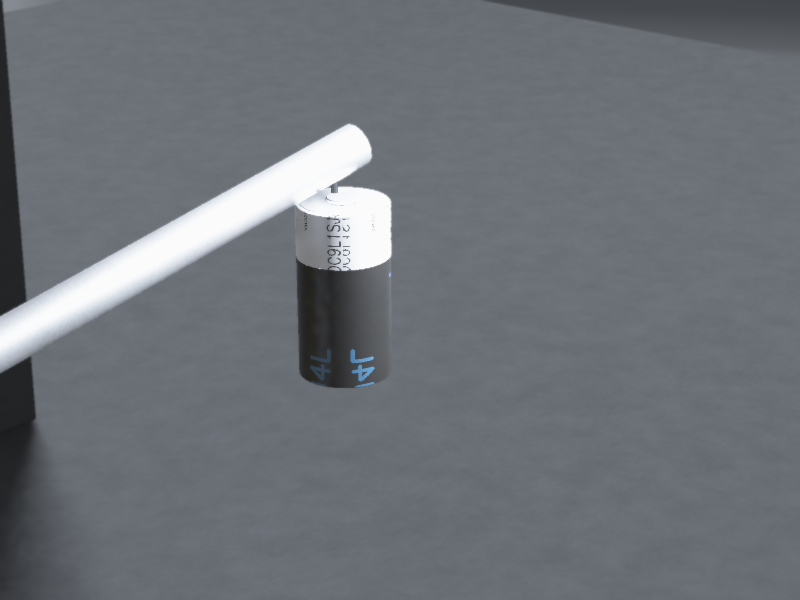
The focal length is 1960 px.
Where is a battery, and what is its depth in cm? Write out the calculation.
Position in the image: (344, 287)
Edges: (342, 188), (344, 387)
Apparent span = sqrt((344 - 342)^2 + (387 - 188)^2) = 199 px
Physical span: about 5.4 cm
Depth = focal length * physical span / apparent span = 1960 * 5.4 / 199 = 53.2 cm
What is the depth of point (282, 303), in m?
3.693
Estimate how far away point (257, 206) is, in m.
0.512
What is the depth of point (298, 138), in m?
4.746
